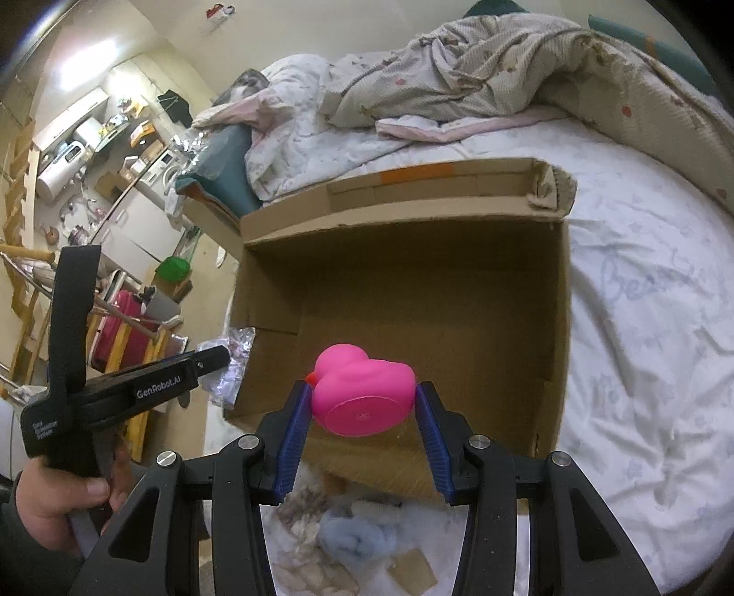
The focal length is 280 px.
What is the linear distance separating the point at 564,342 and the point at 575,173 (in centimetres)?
34.9

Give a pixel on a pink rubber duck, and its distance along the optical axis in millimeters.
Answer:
[363, 394], 108 millimeters

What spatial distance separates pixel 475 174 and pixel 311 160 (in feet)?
1.63

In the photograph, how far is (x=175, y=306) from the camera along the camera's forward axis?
5.306 ft

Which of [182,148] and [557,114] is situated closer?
[557,114]

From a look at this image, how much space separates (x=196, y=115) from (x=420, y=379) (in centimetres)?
365.0

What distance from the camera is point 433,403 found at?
100mm

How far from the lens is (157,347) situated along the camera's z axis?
4.104 ft

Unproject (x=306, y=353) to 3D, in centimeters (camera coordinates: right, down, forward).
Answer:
(-7.0, 4.3, 33.2)

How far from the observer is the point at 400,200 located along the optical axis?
0.34m

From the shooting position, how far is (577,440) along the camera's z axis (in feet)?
0.60

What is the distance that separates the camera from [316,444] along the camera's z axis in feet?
0.76

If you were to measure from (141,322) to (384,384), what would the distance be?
1.84 m

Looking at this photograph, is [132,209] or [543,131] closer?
[543,131]

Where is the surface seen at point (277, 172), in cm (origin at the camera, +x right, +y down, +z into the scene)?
(-23.0, -38.2, 64.9)

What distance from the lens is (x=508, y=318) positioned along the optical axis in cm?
23.2

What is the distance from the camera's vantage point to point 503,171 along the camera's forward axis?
0.883 ft

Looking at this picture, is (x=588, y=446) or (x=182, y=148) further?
(x=182, y=148)
